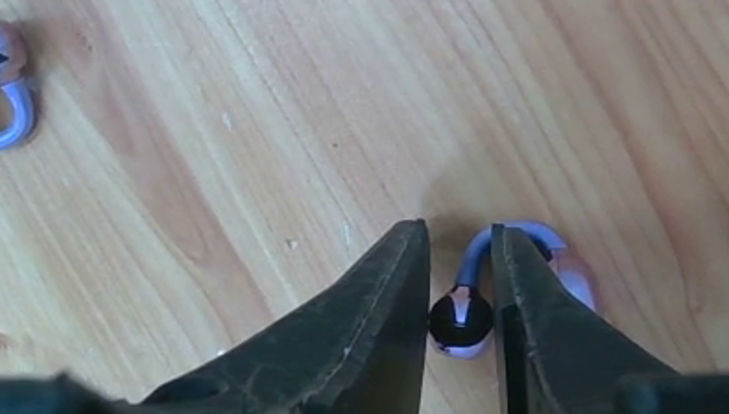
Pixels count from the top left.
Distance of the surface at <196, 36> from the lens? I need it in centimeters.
Estimated at 16.2 centimeters.
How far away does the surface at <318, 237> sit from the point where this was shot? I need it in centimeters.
It's 16.4 centimeters away.
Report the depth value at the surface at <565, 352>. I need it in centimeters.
The depth is 8.3 centimeters.
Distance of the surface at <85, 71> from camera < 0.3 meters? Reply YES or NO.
YES
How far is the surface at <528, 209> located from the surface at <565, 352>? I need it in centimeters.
Roughly 6.7 centimeters in a straight line.
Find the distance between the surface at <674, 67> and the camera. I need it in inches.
That's 5.2 inches.
